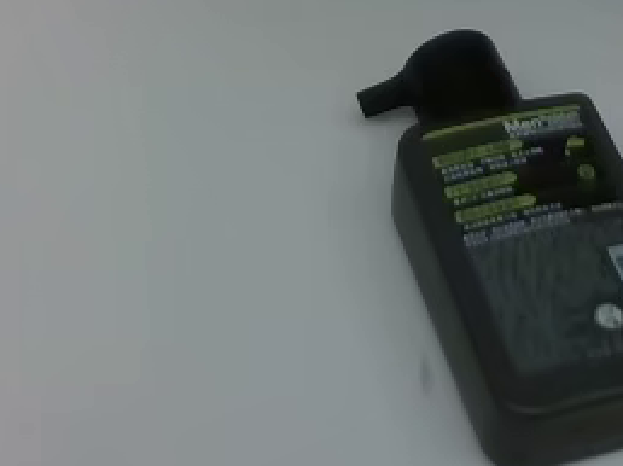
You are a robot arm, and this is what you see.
Say the depth of pixel (x=375, y=56).
49.2 cm
What's the z-distance of pixel (x=312, y=119) from the camera?
47.5 cm
What's the extra depth of pixel (x=614, y=30) beyond pixel (x=20, y=447)?
9.7 cm
quick q: pixel (x=336, y=189) under 30 cm from the cam?
nope
